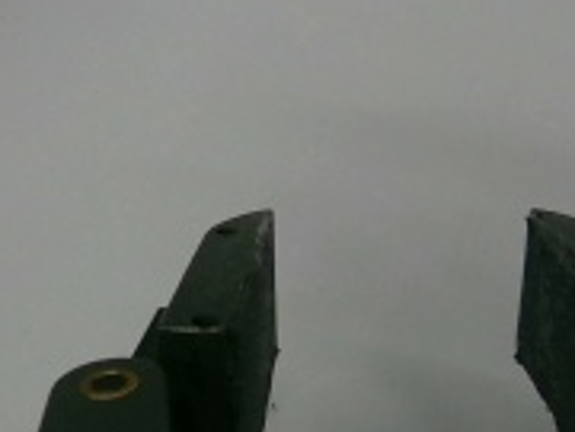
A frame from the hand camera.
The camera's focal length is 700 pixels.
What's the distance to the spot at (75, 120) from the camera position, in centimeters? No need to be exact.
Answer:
18 cm
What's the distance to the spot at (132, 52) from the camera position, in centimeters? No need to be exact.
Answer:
19 cm
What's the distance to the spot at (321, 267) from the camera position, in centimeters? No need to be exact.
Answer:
14 cm
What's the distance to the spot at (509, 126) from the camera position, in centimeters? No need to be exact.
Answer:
16 cm
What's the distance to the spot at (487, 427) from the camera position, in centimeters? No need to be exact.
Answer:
12 cm
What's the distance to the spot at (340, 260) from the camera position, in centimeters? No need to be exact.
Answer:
14 cm
